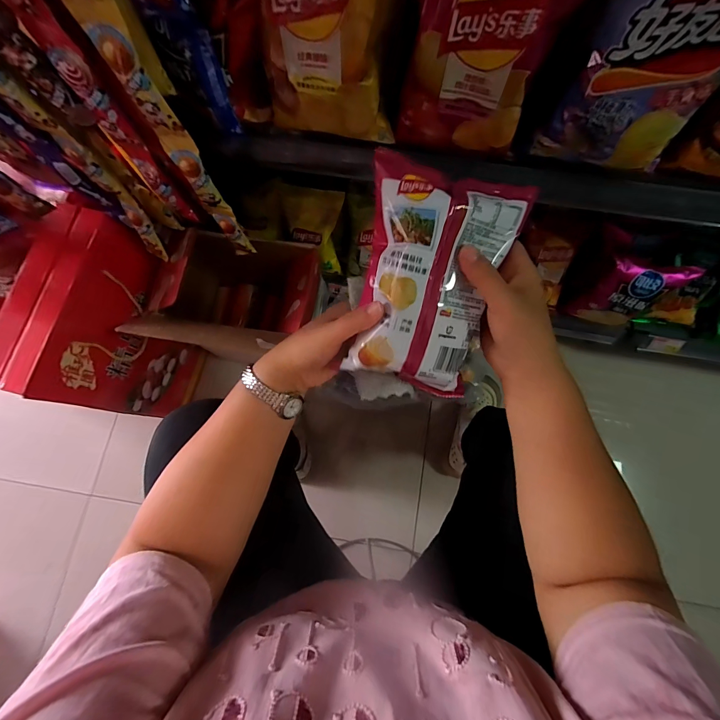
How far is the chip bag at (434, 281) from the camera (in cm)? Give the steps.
Edges: (470, 179), (416, 387)
True size ~ 18.5 cm
Size in the image = sqrt((470 - 416)**2 + (387 - 179)**2) = 215 px
Focal length ~ 350 px
Distance from the camera = focal length * true size / size in the image = 350 * 18.5 / 215 = 30.1 cm
